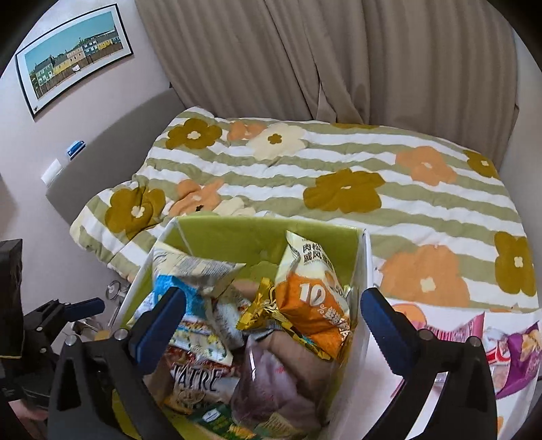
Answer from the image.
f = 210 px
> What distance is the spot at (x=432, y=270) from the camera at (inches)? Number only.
16.6
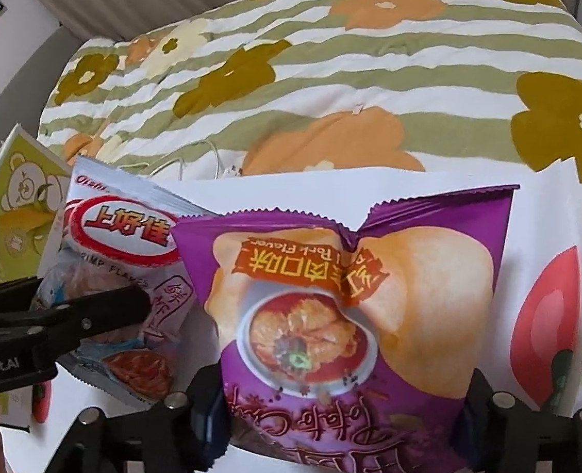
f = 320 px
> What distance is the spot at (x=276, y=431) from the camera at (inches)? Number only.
3.1
